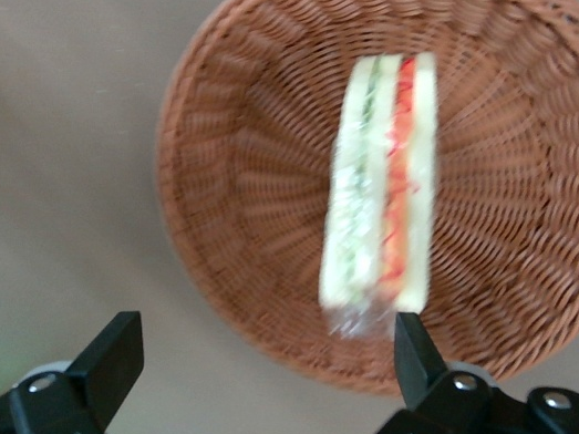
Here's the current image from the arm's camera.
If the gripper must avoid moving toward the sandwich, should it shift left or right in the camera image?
left
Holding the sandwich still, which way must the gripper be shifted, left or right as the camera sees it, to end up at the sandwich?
right
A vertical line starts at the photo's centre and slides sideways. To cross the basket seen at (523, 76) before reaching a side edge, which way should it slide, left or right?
right
